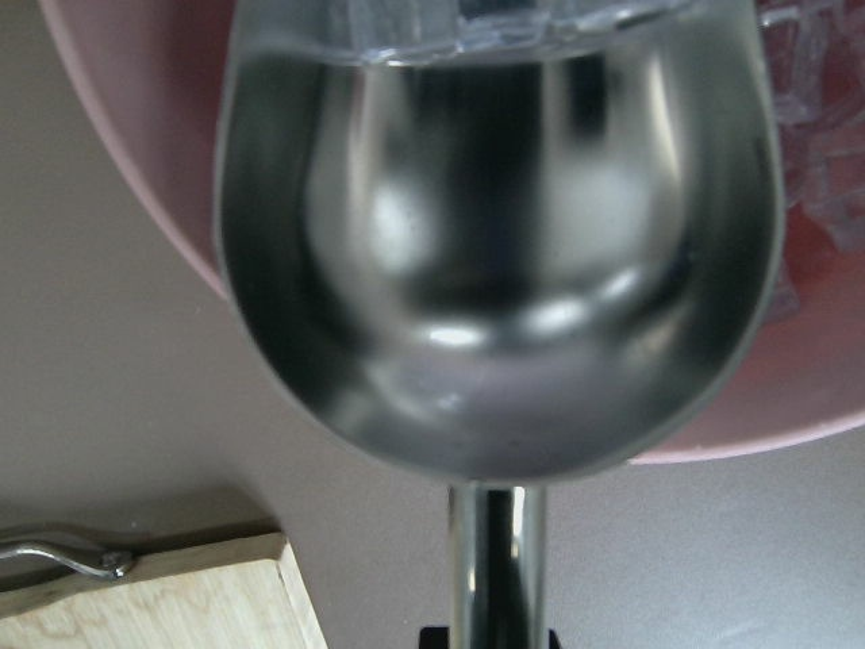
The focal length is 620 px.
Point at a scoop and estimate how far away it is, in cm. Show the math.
Pixel: (500, 264)
Edges: (246, 324), (758, 324)
Size in pixels = 758 − 246 = 512 px
Real size ≈ 9.9 cm
Distance = focal length × real size / size in pixels = 620 × 9.9 / 512 = 12.0 cm
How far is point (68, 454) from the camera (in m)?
0.235
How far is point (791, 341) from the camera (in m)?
0.143
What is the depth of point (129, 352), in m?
0.221
